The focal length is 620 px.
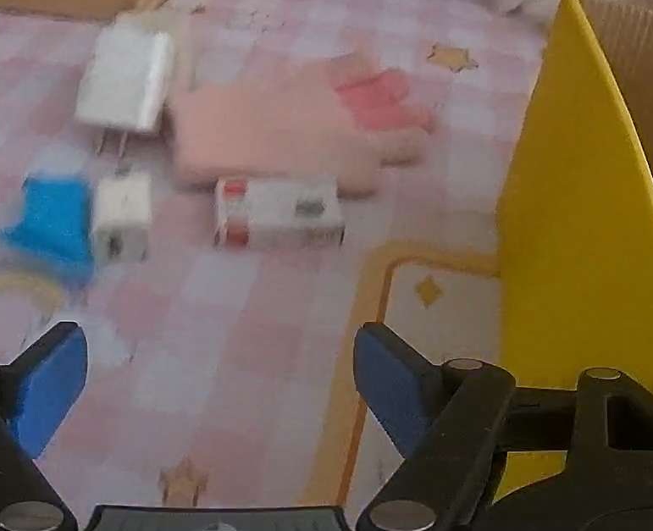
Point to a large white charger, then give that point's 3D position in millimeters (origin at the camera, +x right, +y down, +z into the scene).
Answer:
[129,85], at (-96, -88, 293)

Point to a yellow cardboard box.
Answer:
(601, 229)

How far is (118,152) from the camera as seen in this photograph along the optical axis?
0.31 m

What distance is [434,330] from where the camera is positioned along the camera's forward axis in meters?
0.26

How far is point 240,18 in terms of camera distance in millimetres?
425

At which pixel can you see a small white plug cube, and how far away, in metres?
[120,217], 0.249 metres

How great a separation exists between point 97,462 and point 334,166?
17.7 centimetres

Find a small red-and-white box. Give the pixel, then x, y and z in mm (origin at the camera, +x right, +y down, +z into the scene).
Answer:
(277, 212), at (-21, -23, 275)

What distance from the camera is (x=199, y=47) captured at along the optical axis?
0.39 m

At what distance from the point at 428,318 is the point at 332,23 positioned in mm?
257

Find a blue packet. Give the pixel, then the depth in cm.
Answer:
[51, 227], 24.7 cm

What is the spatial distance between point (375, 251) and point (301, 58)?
168mm

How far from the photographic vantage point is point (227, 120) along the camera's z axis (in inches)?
11.87

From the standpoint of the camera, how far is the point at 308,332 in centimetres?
25.2

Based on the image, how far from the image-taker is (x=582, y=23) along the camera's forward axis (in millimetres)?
202

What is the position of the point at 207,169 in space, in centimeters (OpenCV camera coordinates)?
(-5.5, -4.4, 28.7)

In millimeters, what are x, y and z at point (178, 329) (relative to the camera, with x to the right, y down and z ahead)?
(-58, 26, 245)

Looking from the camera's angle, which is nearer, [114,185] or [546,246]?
[546,246]

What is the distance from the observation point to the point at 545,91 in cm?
24.0

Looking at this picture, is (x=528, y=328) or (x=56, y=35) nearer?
(x=528, y=328)

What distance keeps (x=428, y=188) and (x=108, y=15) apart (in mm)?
258

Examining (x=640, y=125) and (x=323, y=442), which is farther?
(x=640, y=125)
